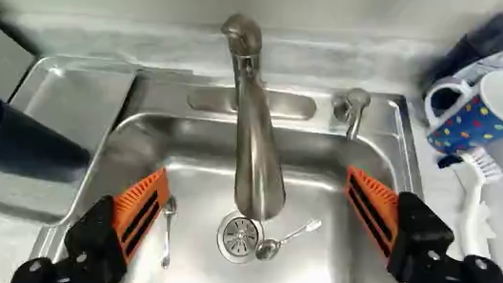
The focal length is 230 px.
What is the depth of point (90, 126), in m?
0.454
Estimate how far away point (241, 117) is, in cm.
23.3
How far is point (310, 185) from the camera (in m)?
0.587
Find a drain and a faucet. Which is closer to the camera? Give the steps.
Drain: pixel (239, 233), depth ≈ 55.6 cm
Faucet: pixel (258, 179), depth ≈ 21.0 cm
Depths: 21.0 < 55.6
Closer to the camera: faucet
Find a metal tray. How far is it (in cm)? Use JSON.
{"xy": [76, 95], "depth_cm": 49.2}
